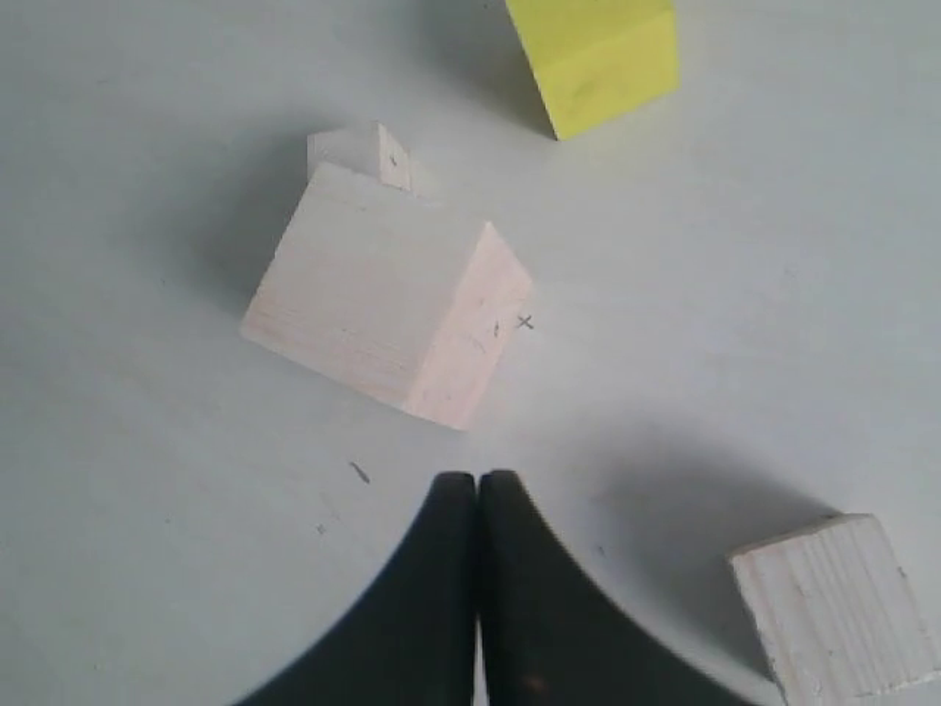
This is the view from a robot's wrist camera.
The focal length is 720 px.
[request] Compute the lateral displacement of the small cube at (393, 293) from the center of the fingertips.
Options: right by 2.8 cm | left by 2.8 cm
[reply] left by 2.8 cm
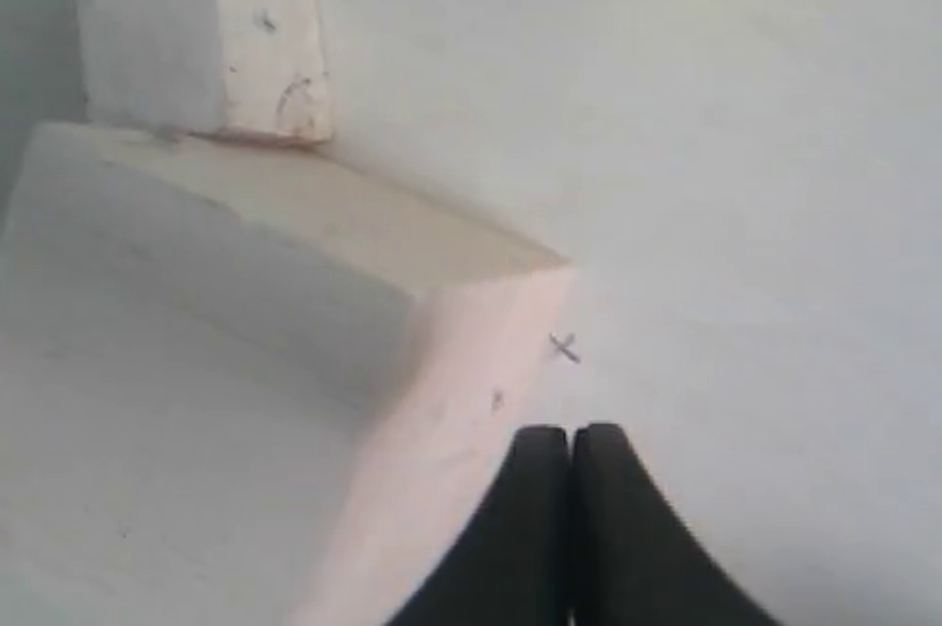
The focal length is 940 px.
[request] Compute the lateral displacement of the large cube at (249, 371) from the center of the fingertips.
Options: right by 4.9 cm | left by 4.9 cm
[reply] left by 4.9 cm
